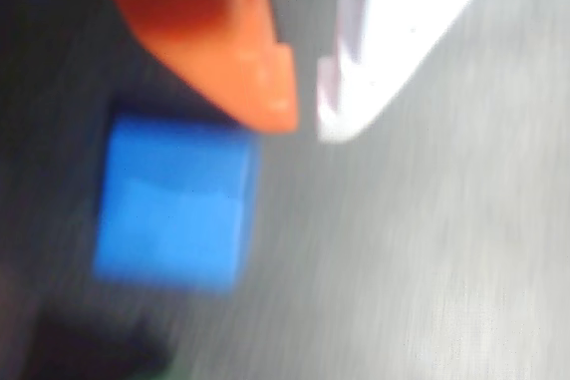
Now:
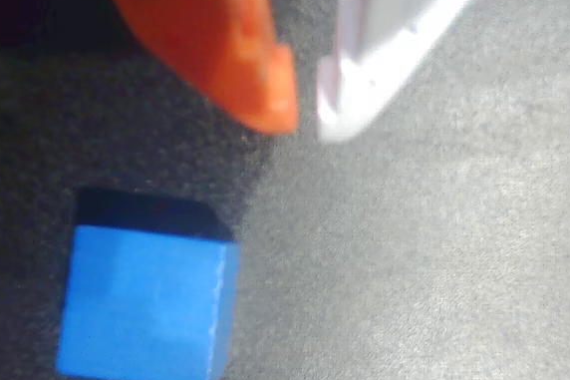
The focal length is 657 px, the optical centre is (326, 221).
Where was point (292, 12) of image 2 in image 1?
out of view
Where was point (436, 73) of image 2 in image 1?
out of view
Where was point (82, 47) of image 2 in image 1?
out of view
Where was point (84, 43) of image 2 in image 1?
out of view
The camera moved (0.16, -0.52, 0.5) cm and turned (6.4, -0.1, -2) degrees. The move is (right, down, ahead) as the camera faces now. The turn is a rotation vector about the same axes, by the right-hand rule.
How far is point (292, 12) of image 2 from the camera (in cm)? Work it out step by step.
Match in image 1: out of view, so can't triangulate
Depth by eye ≈ 11.6 cm
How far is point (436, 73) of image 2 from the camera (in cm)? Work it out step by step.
Match in image 1: out of view, so can't triangulate
Depth by eye ≈ 11.7 cm
